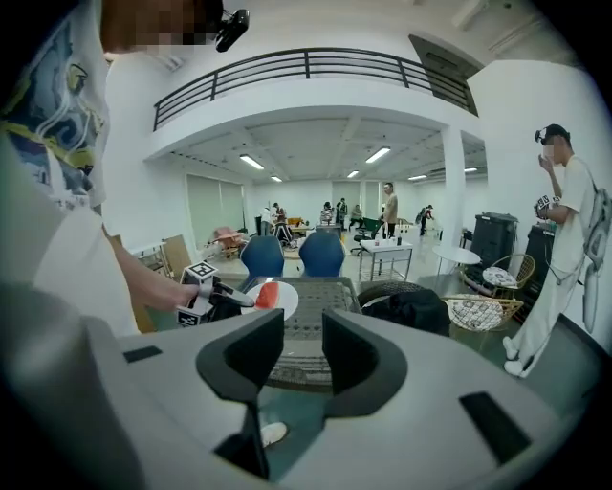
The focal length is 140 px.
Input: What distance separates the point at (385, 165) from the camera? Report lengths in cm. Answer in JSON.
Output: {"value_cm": 472.8}
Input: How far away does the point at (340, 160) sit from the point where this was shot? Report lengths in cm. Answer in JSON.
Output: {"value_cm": 446.1}
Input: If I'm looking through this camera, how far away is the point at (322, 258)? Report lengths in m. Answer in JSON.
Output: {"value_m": 1.375}
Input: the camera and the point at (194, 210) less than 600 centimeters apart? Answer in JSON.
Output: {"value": true}
